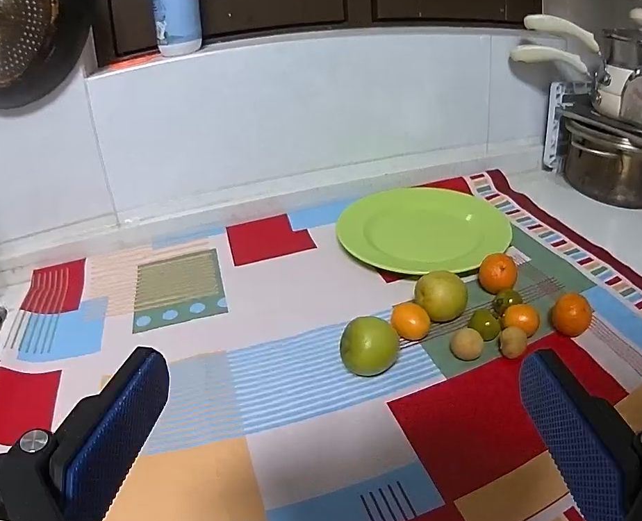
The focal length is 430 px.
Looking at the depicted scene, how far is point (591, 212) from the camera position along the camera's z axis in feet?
1.829

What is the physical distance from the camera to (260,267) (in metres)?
0.510

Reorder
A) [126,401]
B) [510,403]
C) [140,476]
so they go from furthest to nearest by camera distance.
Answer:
1. [510,403]
2. [140,476]
3. [126,401]

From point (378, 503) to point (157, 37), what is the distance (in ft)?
1.928

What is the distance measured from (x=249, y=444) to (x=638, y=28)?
771mm

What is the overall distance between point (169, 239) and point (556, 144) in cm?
66.1

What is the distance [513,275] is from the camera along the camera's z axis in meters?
0.408

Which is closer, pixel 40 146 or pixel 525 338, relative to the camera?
pixel 525 338

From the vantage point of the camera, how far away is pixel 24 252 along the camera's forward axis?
50.4 centimetres

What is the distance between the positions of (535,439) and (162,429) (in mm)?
290

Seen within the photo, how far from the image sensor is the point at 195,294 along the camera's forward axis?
46.9cm

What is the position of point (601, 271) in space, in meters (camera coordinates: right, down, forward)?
(0.332, 0.019, 0.429)

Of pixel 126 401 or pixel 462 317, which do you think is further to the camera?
pixel 462 317

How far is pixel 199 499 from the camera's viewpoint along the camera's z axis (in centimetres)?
25.8

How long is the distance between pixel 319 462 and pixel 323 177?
413 mm

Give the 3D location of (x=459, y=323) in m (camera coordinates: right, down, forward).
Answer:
(0.132, 0.062, 0.393)

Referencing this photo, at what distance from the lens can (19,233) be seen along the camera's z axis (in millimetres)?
502

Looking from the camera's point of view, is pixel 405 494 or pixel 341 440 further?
pixel 341 440

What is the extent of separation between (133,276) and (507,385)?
0.441 metres

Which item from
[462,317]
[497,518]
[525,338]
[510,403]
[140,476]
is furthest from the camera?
[462,317]

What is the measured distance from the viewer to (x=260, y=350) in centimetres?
38.9

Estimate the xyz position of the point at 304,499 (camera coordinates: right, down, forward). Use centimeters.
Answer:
(-1.3, 16.3, 25.8)

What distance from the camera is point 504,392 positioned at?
12.40 inches
